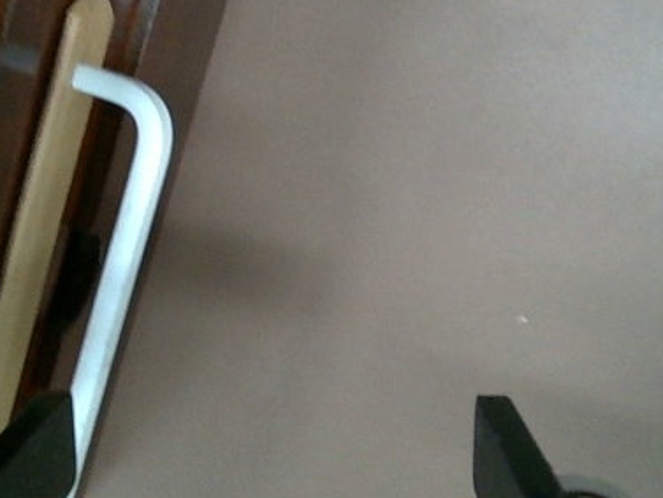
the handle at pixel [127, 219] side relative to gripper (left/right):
Left
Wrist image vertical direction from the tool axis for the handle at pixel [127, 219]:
Up
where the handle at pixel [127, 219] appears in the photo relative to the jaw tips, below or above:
Above
